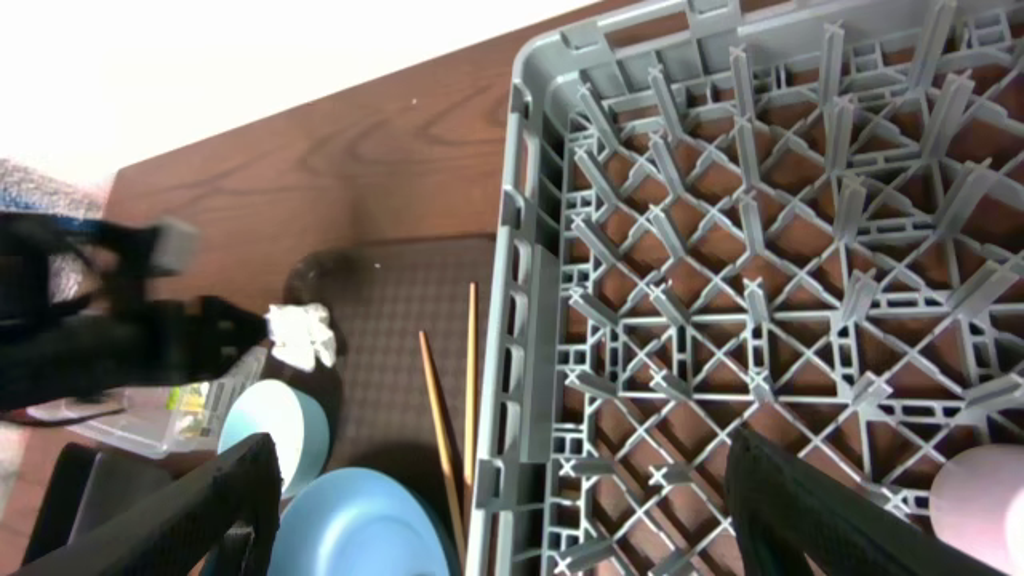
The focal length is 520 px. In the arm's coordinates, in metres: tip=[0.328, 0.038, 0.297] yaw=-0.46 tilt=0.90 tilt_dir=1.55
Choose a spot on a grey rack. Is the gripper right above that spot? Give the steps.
Grey rack: pixel (861, 200)
Spot straight below the gripper: (721, 480)
Gap right in the picture ≈ 0.102 m
Gap up in the picture ≈ 0.144 m
Picture right, in the arm's axes = (cos(yaw), sin(yaw)) = (cos(-0.46), sin(-0.46)) = (0.896, -0.444)
Picture up, in the arm's axes = (-sin(yaw), cos(yaw)) = (0.444, 0.896)
Move = gap right × picture right + gap up × picture up = 0.102 × (0.896, -0.444) + 0.144 × (0.444, 0.896) = (0.155, 0.084) m
Target = tip + move = (0.328, 0.038) + (0.155, 0.084) = (0.483, 0.122) m
Length of the move = √(0.155² + 0.084²) = 0.176 m
Lined up (within 0.02 m)? 0.176 ≥ 0.02, so no
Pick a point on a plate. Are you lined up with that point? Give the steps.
Plate: pixel (357, 530)
Spot straight below the gripper: (721, 480)
Gap right in the picture ≈ -0.308 m
Gap up in the picture ≈ -0.043 m
Picture right, in the arm's axes = (cos(yaw), sin(yaw)) = (cos(-0.46), sin(-0.46)) = (0.896, -0.444)
Picture up, in the arm's axes = (-sin(yaw), cos(yaw)) = (0.444, 0.896)
Move = gap right × picture right + gap up × picture up = -0.308 × (0.896, -0.444) + (-0.043) × (0.444, 0.896) = (-0.295, 0.098) m
Target = tip + move = (0.328, 0.038) + (-0.295, 0.098) = (0.033, 0.136) m
Length of the move = √((-0.295)² + 0.098²) = 0.311 m
Lined up (within 0.02 m)? 0.311 ≥ 0.02, so no
